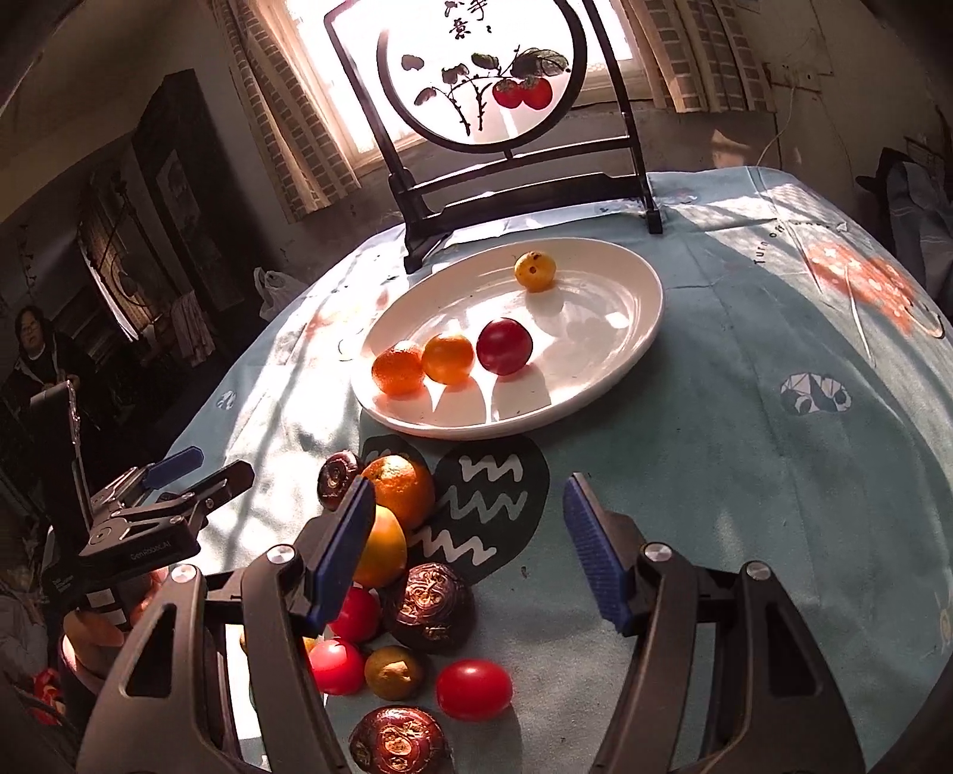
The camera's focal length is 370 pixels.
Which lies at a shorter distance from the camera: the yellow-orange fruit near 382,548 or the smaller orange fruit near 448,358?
The yellow-orange fruit.
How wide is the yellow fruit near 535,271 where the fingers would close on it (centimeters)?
Approximately 4 cm.
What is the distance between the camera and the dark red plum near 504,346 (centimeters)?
Approximately 24 cm.
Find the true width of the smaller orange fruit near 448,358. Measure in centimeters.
Approximately 4 cm.
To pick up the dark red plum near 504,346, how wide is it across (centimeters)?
Approximately 4 cm.
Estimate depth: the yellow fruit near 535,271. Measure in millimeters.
Approximately 321 mm.
